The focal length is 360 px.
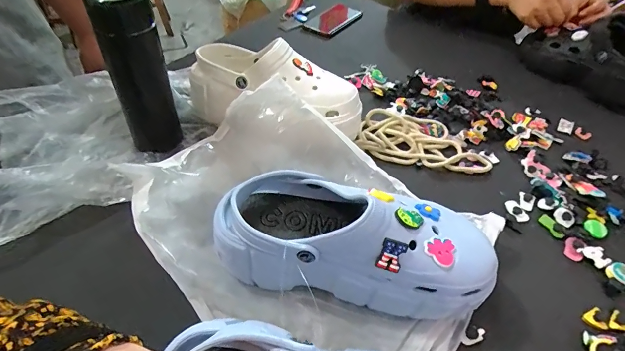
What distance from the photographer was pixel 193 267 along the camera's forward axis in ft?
1.158

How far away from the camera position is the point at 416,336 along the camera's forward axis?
0.336 metres

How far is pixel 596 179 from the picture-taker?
493mm

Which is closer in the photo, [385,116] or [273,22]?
[385,116]

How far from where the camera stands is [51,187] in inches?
15.36

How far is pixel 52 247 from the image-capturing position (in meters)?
0.388

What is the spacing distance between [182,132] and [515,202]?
463 millimetres

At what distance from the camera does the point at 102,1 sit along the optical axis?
364mm

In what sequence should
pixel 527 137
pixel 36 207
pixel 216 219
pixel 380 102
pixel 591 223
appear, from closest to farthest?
pixel 216 219 < pixel 36 207 < pixel 591 223 < pixel 527 137 < pixel 380 102

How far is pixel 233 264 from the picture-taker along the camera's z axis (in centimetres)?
34.0

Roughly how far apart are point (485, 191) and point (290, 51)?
318 mm

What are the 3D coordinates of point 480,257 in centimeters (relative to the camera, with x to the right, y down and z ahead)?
(14.1, 6.9, 30.6)

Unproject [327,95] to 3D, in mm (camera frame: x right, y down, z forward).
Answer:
(19, -104, 476)

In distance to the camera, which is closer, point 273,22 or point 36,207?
point 36,207

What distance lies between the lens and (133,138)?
509 mm

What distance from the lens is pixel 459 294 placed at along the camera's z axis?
30.5 cm

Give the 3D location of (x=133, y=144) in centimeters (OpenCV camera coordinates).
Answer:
(-25.4, -4.4, 51.4)

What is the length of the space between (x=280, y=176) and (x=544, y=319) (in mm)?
295

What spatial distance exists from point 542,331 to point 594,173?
0.275 metres

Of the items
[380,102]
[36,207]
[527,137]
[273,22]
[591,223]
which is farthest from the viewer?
[273,22]

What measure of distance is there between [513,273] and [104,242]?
17.45 inches

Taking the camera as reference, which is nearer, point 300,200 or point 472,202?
point 300,200

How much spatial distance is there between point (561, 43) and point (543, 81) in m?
0.070
